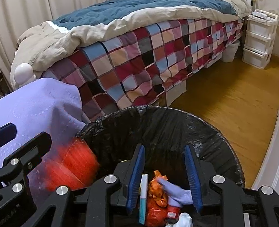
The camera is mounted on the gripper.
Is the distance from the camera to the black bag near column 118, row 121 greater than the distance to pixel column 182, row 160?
Yes.
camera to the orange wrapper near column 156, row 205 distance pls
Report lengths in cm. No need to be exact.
26 centimeters.
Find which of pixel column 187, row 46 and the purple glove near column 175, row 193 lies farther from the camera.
Pixel column 187, row 46.
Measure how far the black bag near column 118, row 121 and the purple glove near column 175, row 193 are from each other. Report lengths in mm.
167 millimeters.
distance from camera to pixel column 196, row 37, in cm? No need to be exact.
80 centimeters.
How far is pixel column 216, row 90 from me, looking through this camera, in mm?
1145 millimeters.
